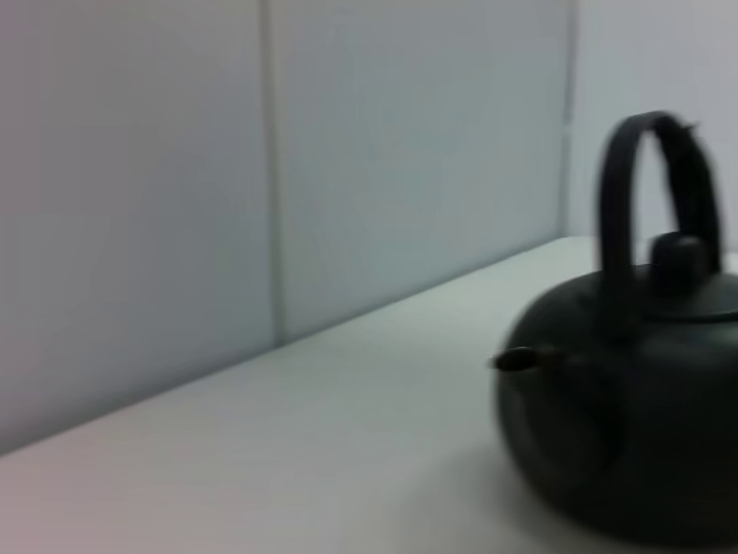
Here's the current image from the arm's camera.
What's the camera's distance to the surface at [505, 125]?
737 millimeters.
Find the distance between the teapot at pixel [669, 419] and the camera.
281 millimeters.
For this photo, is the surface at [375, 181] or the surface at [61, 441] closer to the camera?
The surface at [61, 441].
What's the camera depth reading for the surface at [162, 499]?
365 millimeters.
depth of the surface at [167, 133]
463 millimeters.
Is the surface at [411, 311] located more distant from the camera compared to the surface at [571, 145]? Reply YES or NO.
NO.
